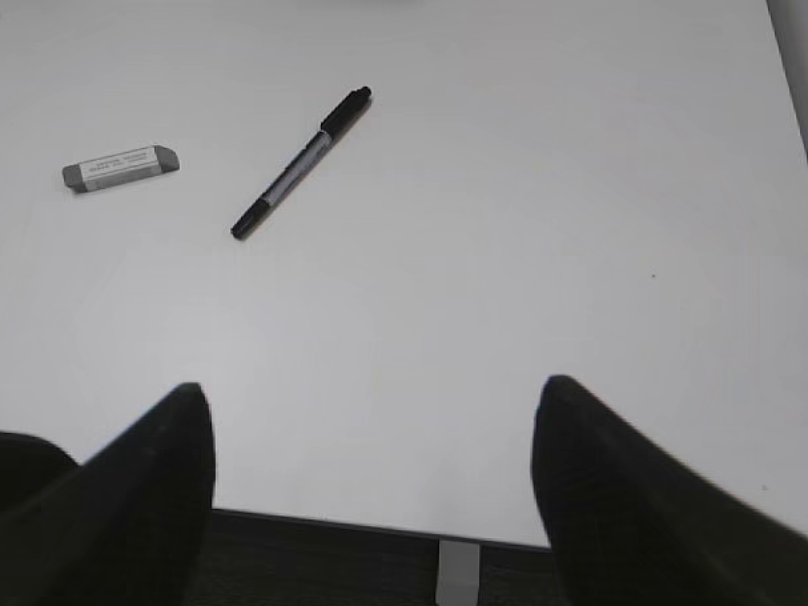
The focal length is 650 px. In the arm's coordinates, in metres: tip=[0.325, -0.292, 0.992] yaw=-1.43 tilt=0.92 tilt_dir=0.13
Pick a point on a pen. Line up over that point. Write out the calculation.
Pen: at (300, 164)
Going straight down, the gripper lands at: (365, 564)
Offset right in the image ≈ -0.040 m
Offset up in the image ≈ 0.225 m
Image right, in the arm's axes = (cos(yaw), sin(yaw)) = (cos(-1.43), sin(-1.43)) = (0.140, -0.990)
Image up, in the arm's axes = (-sin(yaw), cos(yaw)) = (0.990, 0.140)
Move = offset right × image right + offset up × image up = -0.040 × (0.140, -0.990) + 0.225 × (0.990, 0.140) = (0.217, 0.071) m
New position = tip + move = (0.325, -0.292) + (0.217, 0.071) = (0.542, -0.221) m
Length of the move = √(0.217² + 0.071²) = 0.228 m
Lined up already (within 0.02 m)? 0.228 ≥ 0.02, so no
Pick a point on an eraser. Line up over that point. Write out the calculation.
Eraser: at (119, 168)
Going straight down, the gripper lands at: (365, 564)
Offset right in the image ≈ -0.146 m
Offset up in the image ≈ 0.218 m
Image right, in the arm's axes = (cos(yaw), sin(yaw)) = (cos(-1.43), sin(-1.43)) = (0.140, -0.990)
Image up, in the arm's axes = (-sin(yaw), cos(yaw)) = (0.990, 0.140)
Move = offset right × image right + offset up × image up = -0.146 × (0.140, -0.990) + 0.218 × (0.990, 0.140) = (0.195, 0.175) m
New position = tip + move = (0.325, -0.292) + (0.195, 0.175) = (0.520, -0.117) m
Length of the move = √(0.195² + 0.175²) = 0.262 m
Lined up already (within 0.02 m)? 0.262 ≥ 0.02, so no
